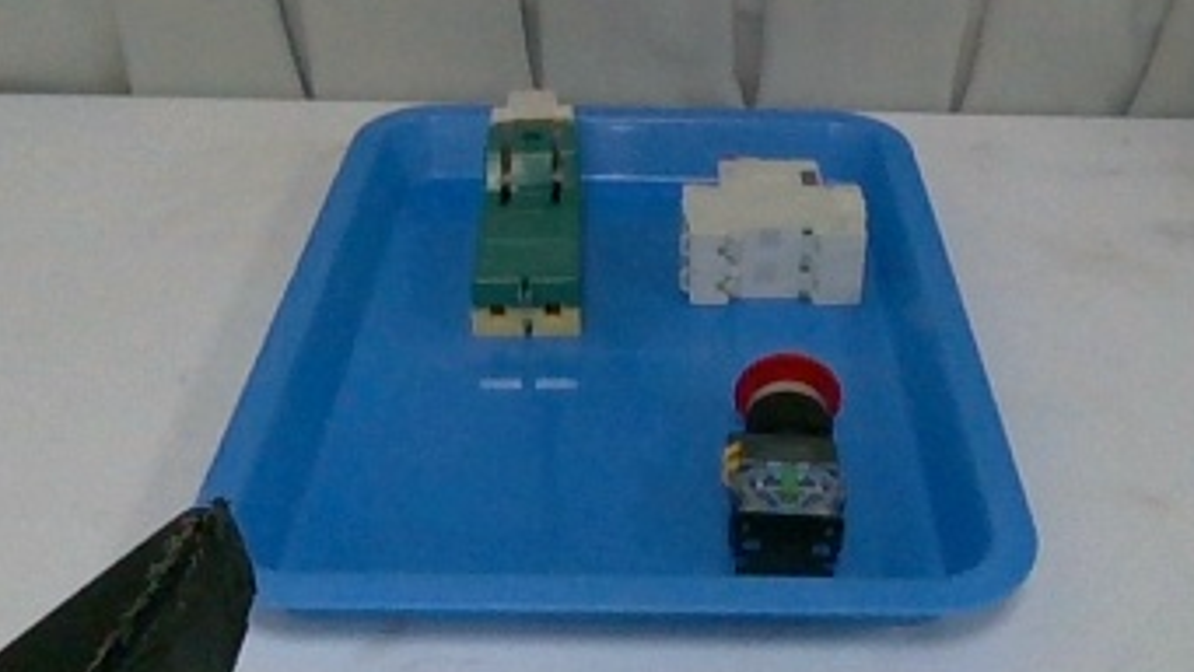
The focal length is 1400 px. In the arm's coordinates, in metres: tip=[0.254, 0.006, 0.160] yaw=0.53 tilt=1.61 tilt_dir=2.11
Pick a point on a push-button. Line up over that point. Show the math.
Push-button: at (779, 463)
Spot straight below the gripper: below the image
Offset right in the image: about 0.033 m
Offset up in the image: about 0.286 m
Image right, in the arm's axes = (cos(yaw), sin(yaw)) = (cos(0.53), sin(0.53)) = (0.863, 0.506)
Image up, in the arm's axes = (-sin(yaw), cos(yaw)) = (-0.506, 0.863)
Move = offset right * image right + offset up * image up = 0.033 * (0.863, 0.506) + 0.286 * (-0.506, 0.863) = (-0.116, 0.264) m
Target = tip + move = (0.254, 0.006) + (-0.116, 0.264) = (0.138, 0.270) m
Distance to move = sqrt((-0.116)^2 + 0.264^2) = 0.288 m
Lined up already (within 0.02 m)? 0.288 >= 0.02, so no
